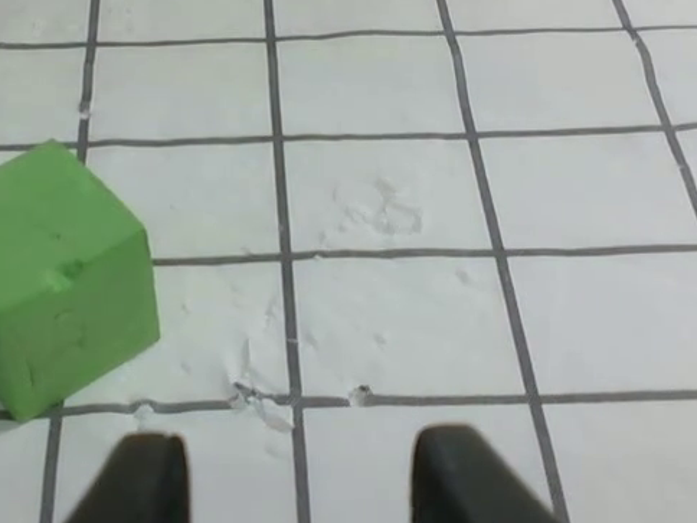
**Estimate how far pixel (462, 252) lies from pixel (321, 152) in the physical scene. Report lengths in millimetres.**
45 mm

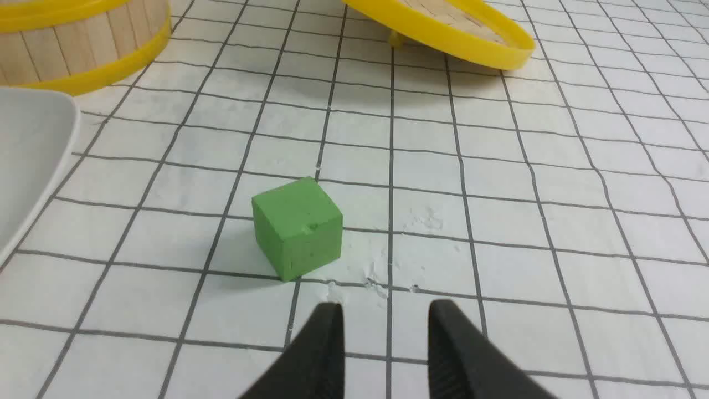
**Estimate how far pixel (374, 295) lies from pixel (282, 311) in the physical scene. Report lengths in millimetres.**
47 mm

